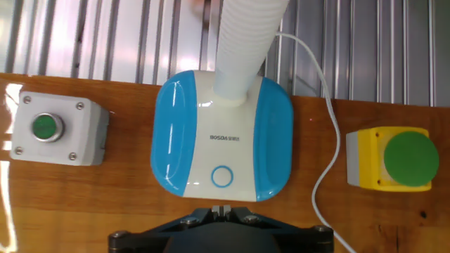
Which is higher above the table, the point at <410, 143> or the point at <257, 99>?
The point at <410, 143>

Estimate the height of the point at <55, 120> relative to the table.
83mm

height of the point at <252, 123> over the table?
35mm

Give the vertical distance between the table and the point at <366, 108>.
0mm

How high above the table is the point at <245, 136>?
35mm

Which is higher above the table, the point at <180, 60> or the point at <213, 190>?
The point at <213, 190>

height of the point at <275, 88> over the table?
27mm

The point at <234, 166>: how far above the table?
32mm

